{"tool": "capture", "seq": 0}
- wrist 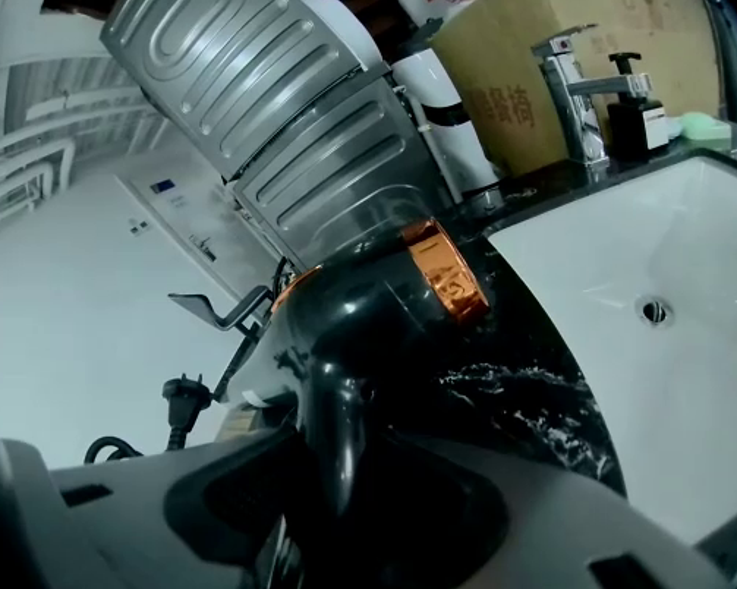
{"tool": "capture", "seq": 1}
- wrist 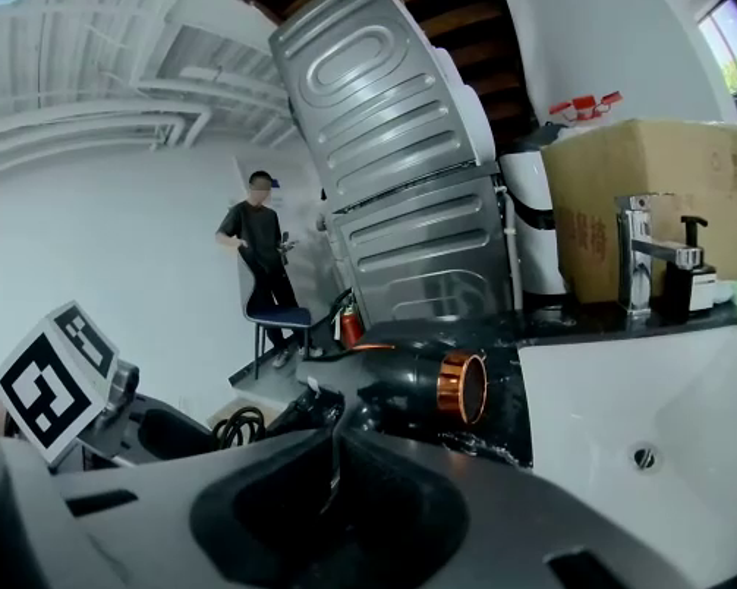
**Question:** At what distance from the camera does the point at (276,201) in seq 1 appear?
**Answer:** 2.308 m

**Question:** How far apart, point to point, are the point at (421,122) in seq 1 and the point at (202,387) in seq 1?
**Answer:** 2.065 m

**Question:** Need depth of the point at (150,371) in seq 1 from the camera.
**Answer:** 1.053 m

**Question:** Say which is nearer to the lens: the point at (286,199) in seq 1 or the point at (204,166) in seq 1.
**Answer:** the point at (204,166) in seq 1

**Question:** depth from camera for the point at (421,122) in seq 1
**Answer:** 0.538 m

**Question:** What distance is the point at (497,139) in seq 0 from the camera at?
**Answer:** 0.551 m

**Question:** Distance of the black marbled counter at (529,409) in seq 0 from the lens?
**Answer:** 0.098 m

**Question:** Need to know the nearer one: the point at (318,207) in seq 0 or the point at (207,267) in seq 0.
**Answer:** the point at (318,207) in seq 0

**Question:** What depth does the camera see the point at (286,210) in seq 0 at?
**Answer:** 0.596 m

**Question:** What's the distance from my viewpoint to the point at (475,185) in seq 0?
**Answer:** 1.065 m

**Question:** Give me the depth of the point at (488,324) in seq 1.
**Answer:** 0.359 m

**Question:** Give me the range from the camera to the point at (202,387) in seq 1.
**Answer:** 1.372 m

